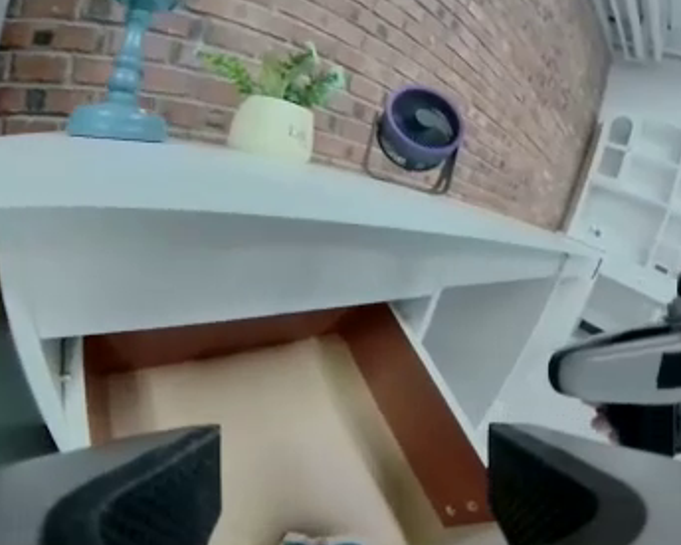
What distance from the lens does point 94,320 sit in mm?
123

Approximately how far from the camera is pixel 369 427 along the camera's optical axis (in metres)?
0.313

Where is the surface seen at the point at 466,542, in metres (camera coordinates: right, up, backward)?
(0.114, -0.250, -0.203)

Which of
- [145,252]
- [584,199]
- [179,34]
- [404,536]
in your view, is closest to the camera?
[145,252]

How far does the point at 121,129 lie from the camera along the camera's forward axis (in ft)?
0.529

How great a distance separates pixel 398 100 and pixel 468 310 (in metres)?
0.563

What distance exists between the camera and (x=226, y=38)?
50.2 centimetres

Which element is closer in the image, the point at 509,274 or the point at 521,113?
the point at 509,274

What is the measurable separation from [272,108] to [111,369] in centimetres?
34.8

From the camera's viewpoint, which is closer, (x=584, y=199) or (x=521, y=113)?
(x=521, y=113)

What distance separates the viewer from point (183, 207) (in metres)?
0.082

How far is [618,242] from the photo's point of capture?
183.7 cm

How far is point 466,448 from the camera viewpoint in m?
0.239

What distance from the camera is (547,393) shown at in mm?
1231

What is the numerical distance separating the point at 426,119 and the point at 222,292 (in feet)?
1.553

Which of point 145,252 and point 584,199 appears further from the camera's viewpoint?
point 584,199

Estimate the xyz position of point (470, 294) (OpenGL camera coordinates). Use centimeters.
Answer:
(35.3, -5.8, -77.1)

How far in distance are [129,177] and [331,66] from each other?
741 mm

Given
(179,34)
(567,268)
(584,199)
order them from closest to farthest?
(179,34) → (567,268) → (584,199)

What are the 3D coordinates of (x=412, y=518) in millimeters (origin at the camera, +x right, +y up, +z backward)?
(74, -261, -255)

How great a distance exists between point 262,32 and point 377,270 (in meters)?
0.621

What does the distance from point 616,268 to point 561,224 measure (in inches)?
26.17

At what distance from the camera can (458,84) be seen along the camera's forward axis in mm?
897
